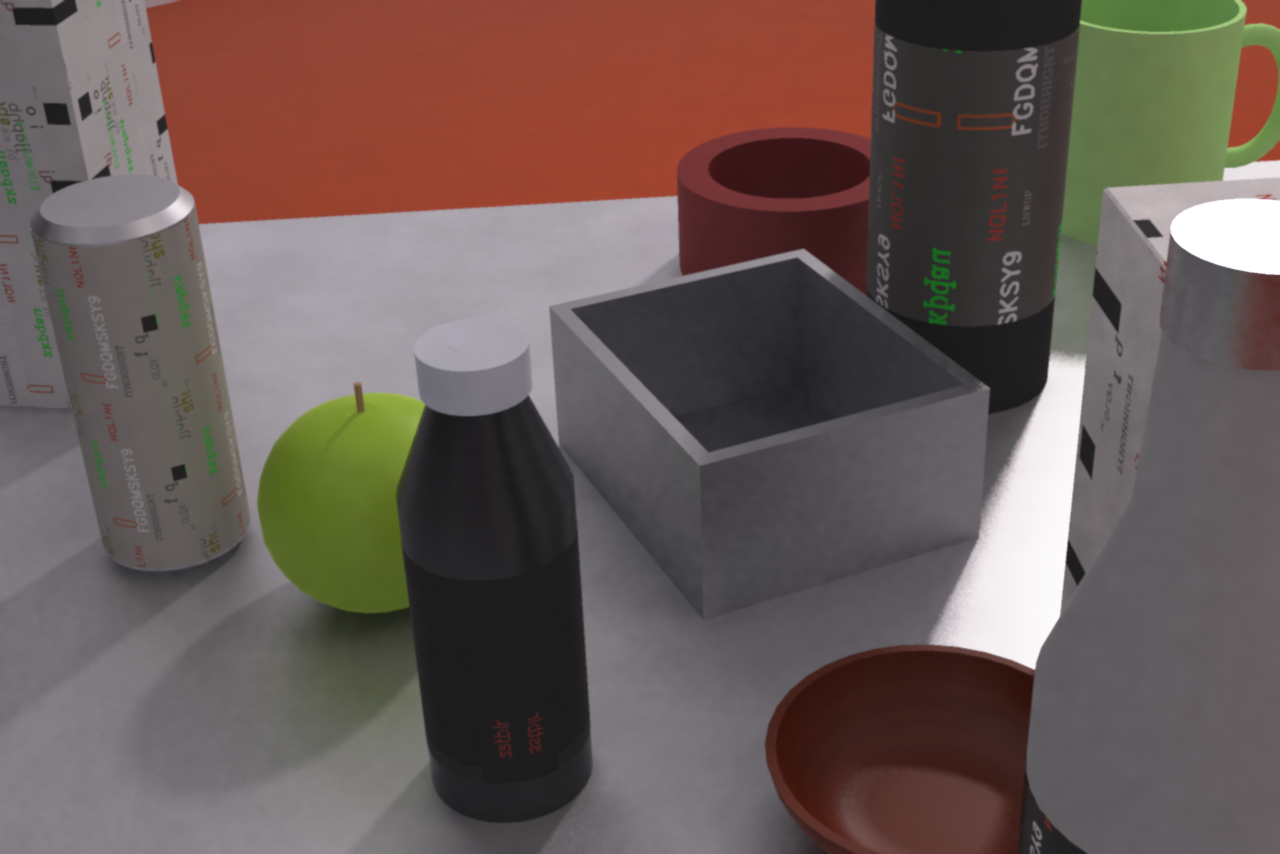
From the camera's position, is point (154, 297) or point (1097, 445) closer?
point (1097, 445)

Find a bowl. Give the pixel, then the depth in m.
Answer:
(905,751), 0.518 m

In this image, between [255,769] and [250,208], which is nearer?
[255,769]

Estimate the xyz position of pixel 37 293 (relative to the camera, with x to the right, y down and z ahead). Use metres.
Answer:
(-0.243, -0.054, 0.703)

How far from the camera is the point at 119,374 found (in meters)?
0.576

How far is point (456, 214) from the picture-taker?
35.29 inches

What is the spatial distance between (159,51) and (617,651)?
290.9 cm

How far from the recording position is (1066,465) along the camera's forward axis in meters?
0.662

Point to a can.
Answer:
(143,369)

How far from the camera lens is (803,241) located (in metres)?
0.769

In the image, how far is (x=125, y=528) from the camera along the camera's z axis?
0.609 meters

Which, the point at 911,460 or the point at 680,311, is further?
the point at 680,311

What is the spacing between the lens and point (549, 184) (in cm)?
259.4

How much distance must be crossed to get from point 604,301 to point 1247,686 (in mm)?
391

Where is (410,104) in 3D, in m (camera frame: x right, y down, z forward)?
(-0.386, -0.542, 2.927)

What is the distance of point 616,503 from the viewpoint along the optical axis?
2.104 ft

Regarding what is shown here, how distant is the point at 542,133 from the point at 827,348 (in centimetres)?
215.6

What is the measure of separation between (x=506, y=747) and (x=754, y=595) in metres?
0.130

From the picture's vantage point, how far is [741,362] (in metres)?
0.702
